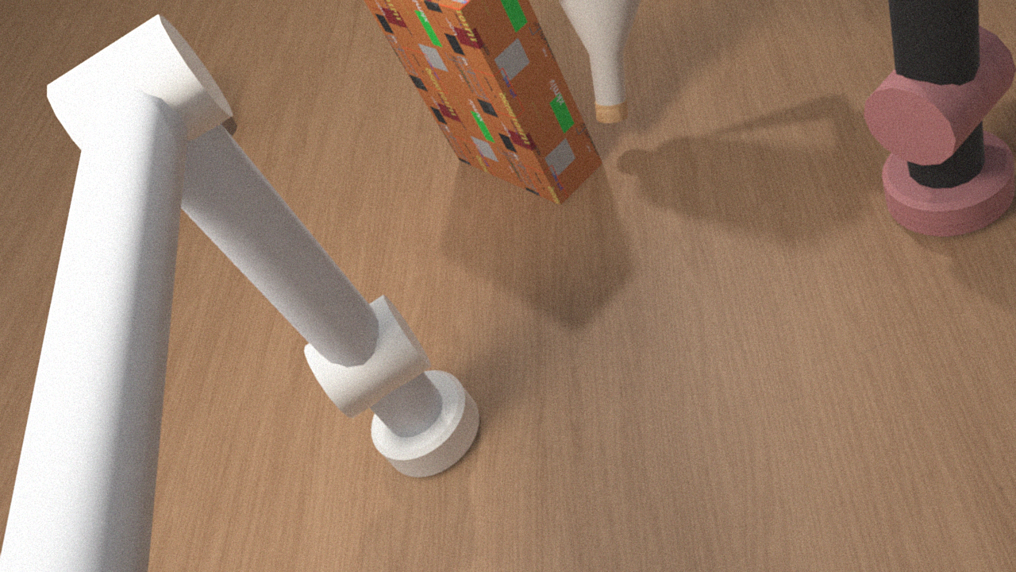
Point (941, 66) is how far from the camera?
Approximately 23.1 inches

Point (105, 432) is how far from the camera?
Approximately 13.5 inches

Point (520, 175) is how far from the camera?
Approximately 35.5 inches

